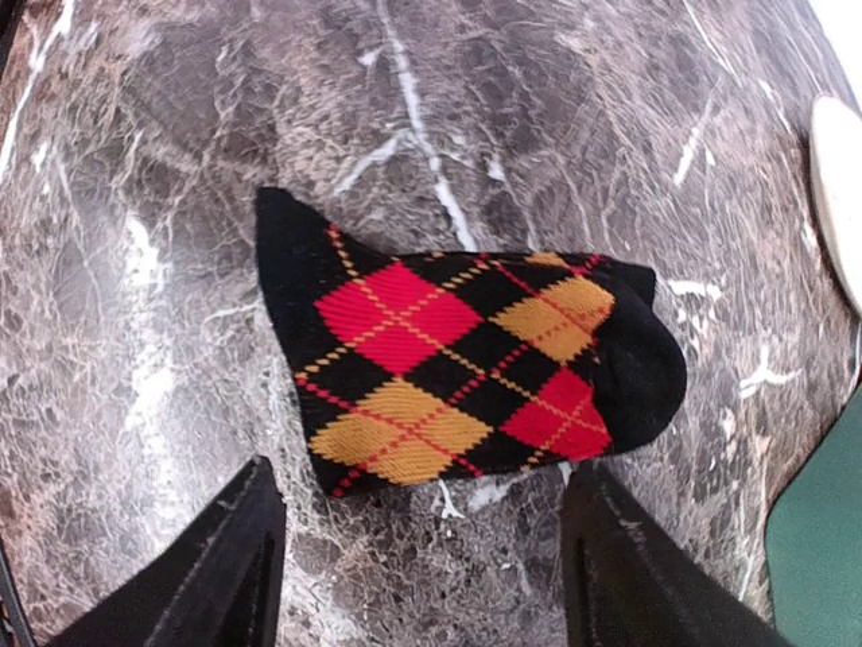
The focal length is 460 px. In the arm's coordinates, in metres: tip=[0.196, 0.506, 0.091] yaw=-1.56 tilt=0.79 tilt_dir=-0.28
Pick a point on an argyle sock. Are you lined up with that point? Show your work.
Argyle sock: at (455, 364)
Going straight down, the gripper lands at: (372, 450)
Gap right in the image ≈ 0.029 m
Gap up in the image ≈ 0.027 m
Image right, in the arm's axes = (cos(yaw), sin(yaw)) = (cos(-1.56), sin(-1.56)) = (0.011, -1.000)
Image up, in the arm's axes = (-sin(yaw), cos(yaw)) = (1.000, 0.011)
Move = gap right × image right + gap up × image up = 0.029 × (0.011, -1.000) + 0.027 × (1.000, 0.011) = (0.027, -0.029) m
Target = tip + move = (0.196, 0.506) + (0.027, -0.029) = (0.223, 0.477) m
Distance to move = √(0.027² + (-0.029)²) = 0.040 m
Lined up (within 0.02 m)? 0.040 ≥ 0.02, so no
